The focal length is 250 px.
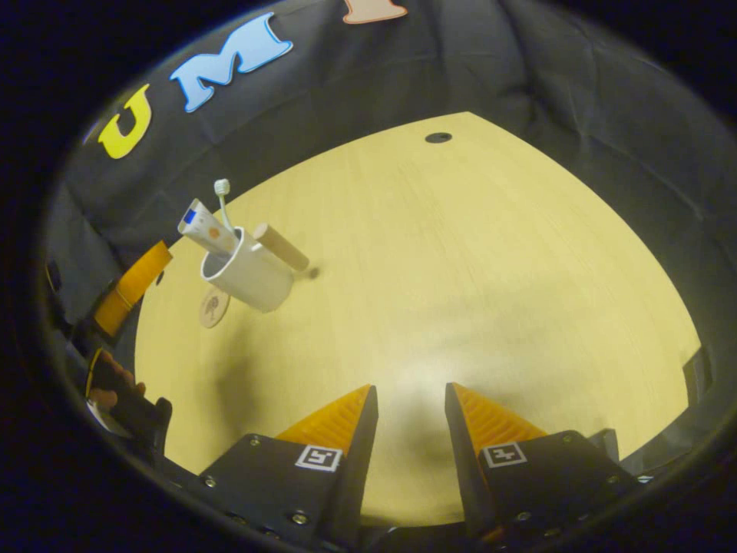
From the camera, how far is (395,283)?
0.270m

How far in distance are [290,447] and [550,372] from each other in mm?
211

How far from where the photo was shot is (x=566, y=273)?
0.197m

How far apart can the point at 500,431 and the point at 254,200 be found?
650 millimetres

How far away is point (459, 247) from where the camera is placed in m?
0.265

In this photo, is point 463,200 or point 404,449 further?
point 463,200

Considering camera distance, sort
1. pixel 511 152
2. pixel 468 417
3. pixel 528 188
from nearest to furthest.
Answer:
pixel 468 417 → pixel 528 188 → pixel 511 152

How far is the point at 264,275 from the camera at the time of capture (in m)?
0.286

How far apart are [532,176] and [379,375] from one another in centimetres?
37.5

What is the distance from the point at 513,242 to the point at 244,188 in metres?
0.723

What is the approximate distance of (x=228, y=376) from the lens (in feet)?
0.940

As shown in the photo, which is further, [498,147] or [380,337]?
[498,147]

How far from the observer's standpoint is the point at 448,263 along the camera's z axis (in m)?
0.259

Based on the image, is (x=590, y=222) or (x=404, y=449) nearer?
(x=404, y=449)

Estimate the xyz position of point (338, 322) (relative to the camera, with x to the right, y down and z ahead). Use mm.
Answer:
(-35, 58, 270)

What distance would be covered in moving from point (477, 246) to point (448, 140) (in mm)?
319

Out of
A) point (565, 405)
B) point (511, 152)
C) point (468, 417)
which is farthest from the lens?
point (511, 152)

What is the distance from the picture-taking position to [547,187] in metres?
0.265

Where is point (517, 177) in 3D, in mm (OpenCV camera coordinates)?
(217, -175, 295)

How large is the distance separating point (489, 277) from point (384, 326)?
0.123 metres

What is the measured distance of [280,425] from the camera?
8.80 inches

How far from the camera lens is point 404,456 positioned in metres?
0.166

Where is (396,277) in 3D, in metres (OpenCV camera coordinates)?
(0.031, 0.001, 0.274)
